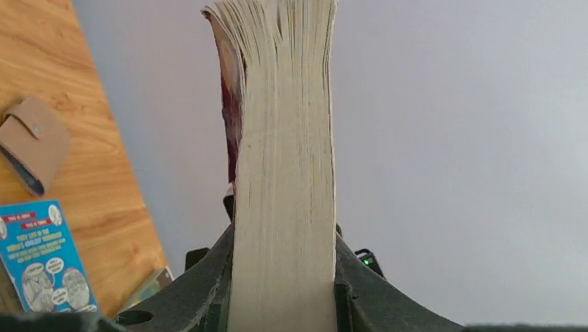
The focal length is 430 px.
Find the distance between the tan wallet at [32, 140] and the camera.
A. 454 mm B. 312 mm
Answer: A
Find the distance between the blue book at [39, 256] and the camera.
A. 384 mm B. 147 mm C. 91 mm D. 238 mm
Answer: A
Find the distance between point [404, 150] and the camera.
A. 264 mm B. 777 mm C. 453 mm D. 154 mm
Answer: B
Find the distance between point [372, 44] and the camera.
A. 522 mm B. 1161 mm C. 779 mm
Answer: C
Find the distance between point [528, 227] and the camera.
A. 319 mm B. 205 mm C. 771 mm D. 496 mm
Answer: C
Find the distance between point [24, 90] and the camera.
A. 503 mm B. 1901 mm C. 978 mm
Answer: A
